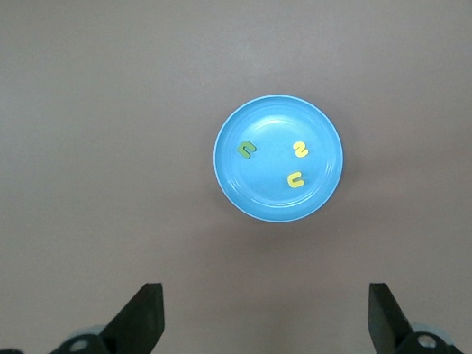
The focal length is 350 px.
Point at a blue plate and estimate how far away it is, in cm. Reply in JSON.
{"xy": [268, 199], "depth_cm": 56.0}
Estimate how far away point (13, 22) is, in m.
0.52
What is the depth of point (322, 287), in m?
0.59
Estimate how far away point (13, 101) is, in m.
0.54
